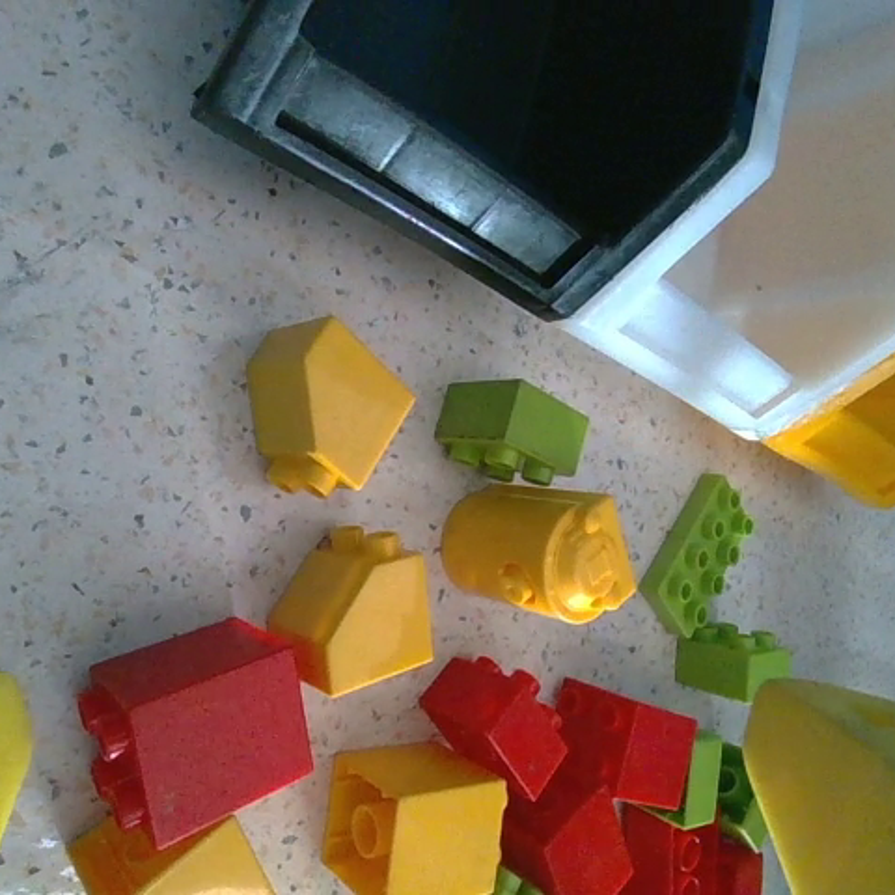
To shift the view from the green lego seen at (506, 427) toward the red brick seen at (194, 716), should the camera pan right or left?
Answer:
left
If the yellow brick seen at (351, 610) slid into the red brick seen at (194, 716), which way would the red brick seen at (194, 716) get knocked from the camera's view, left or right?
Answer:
left
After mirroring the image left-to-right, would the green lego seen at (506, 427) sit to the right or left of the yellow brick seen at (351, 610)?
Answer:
left
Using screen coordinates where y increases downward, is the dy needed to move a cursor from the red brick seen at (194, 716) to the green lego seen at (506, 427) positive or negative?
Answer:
negative
